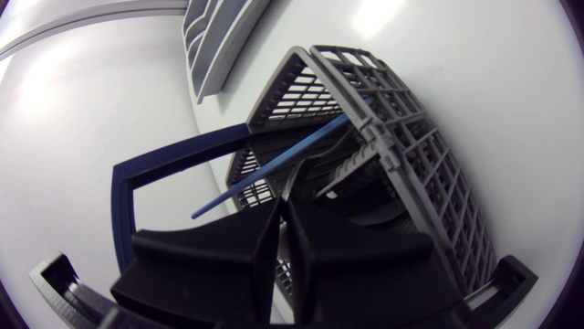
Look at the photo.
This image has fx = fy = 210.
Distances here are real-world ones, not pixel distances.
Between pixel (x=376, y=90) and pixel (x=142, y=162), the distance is 5 in.
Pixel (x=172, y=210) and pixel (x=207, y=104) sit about 13 in from each other.
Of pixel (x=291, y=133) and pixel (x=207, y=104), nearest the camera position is pixel (x=291, y=133).
